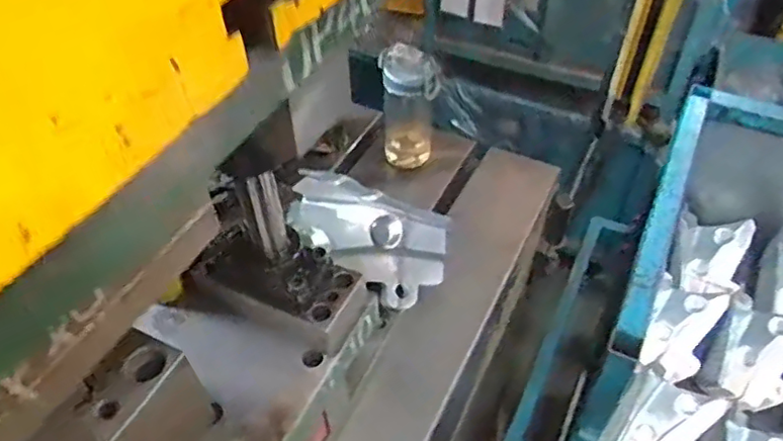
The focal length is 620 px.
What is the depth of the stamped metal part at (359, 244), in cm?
72.3
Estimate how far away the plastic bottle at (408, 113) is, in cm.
90.0
